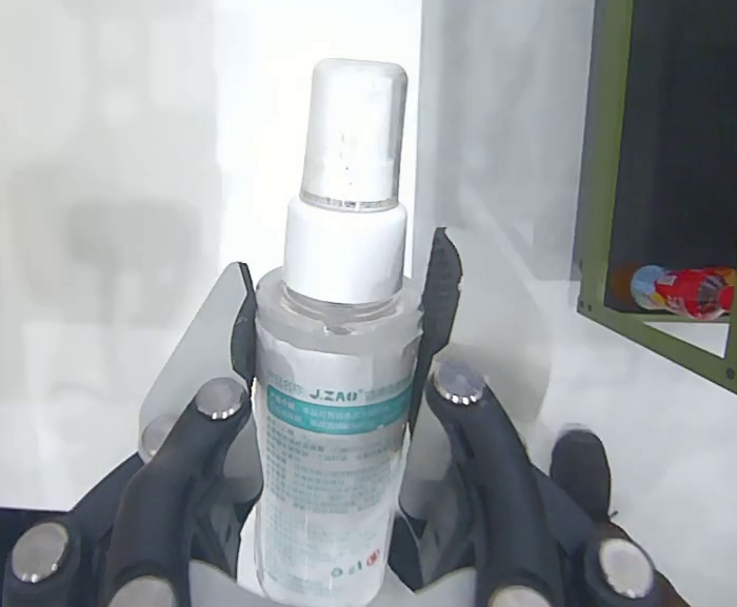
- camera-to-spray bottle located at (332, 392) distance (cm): 10.4
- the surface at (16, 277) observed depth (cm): 28.1
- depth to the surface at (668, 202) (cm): 77.0
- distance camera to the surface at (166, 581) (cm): 6.0
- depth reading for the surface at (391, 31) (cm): 25.4
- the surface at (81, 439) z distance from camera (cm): 30.5
